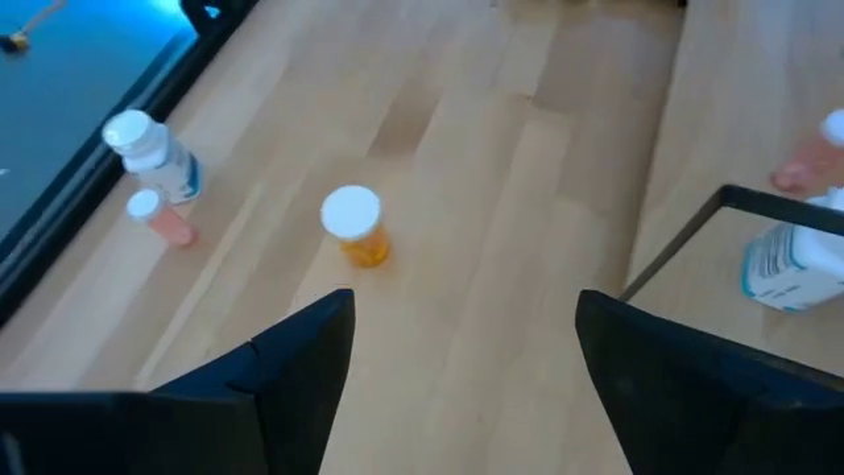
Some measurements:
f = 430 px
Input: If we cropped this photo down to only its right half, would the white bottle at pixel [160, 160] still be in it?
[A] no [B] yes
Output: [A] no
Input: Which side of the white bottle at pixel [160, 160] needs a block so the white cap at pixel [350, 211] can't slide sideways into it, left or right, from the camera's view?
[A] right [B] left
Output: [A] right
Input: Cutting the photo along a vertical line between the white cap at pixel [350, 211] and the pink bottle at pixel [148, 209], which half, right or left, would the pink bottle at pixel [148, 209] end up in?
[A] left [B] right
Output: [A] left
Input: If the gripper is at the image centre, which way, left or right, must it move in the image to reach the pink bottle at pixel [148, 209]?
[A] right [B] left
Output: [B] left
